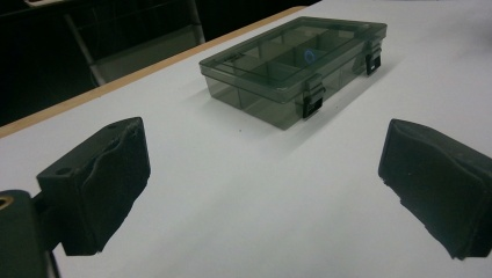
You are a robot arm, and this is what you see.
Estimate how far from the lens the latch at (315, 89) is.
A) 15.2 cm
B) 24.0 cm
B) 24.0 cm

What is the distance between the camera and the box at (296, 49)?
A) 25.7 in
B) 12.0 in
B) 12.0 in

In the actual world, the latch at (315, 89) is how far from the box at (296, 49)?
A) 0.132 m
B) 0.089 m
B) 0.089 m

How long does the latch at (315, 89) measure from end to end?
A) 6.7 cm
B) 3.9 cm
B) 3.9 cm

